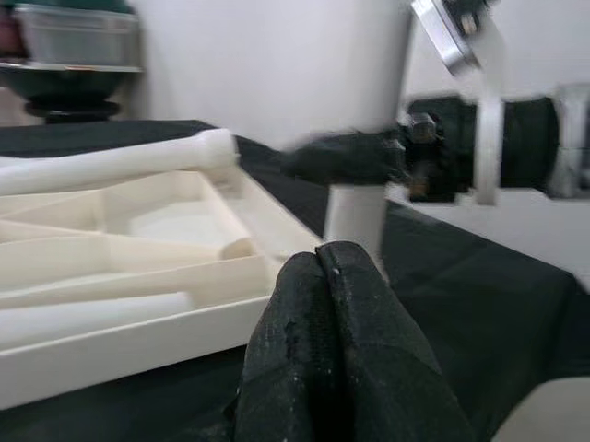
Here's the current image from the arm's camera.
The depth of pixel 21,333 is 175 mm.
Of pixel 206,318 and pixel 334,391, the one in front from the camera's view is pixel 334,391.
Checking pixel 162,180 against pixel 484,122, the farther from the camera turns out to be pixel 162,180.
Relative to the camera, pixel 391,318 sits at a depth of 65 mm.
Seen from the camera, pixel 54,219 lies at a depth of 315 mm.
